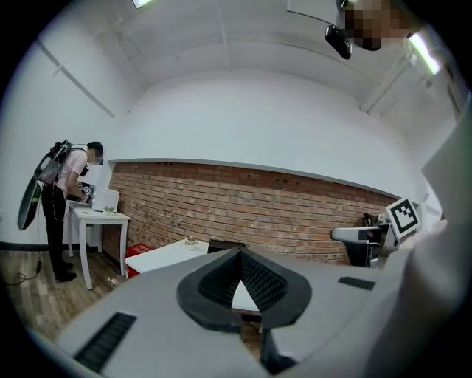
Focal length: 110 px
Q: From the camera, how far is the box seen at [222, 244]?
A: approximately 68.9 cm
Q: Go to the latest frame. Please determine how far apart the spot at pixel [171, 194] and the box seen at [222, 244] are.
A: approximately 70.5 cm
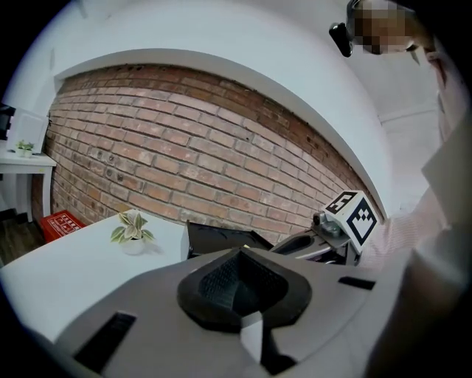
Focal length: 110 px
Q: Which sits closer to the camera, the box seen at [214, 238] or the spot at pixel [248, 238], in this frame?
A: the box seen at [214, 238]
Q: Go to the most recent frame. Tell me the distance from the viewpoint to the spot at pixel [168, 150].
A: approximately 39.3 cm
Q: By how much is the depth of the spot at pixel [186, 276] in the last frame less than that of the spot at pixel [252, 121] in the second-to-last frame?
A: 87.6 cm
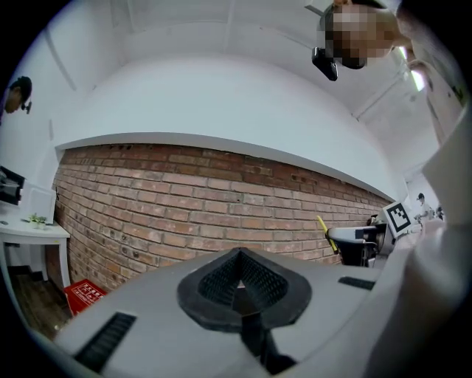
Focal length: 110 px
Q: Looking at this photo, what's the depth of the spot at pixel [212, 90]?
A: approximately 56.7 cm
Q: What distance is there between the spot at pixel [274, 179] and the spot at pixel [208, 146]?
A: approximately 40.7 cm
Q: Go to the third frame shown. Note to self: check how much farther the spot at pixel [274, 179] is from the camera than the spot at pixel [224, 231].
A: approximately 12.3 cm
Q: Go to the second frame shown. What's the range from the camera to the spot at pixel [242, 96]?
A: approximately 44.9 cm
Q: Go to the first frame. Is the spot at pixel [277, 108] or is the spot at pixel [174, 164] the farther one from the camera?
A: the spot at pixel [174, 164]
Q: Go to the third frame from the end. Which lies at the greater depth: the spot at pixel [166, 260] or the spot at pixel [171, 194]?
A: the spot at pixel [171, 194]
